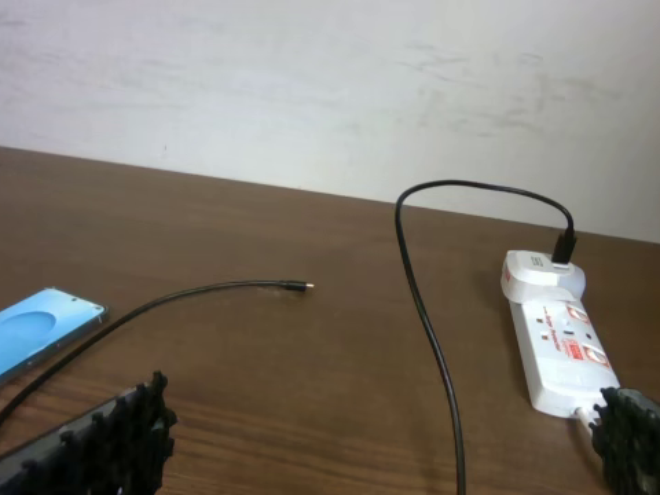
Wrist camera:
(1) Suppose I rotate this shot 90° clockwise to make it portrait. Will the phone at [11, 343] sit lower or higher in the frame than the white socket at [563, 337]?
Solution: higher
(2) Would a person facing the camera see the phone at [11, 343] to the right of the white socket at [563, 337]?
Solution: yes
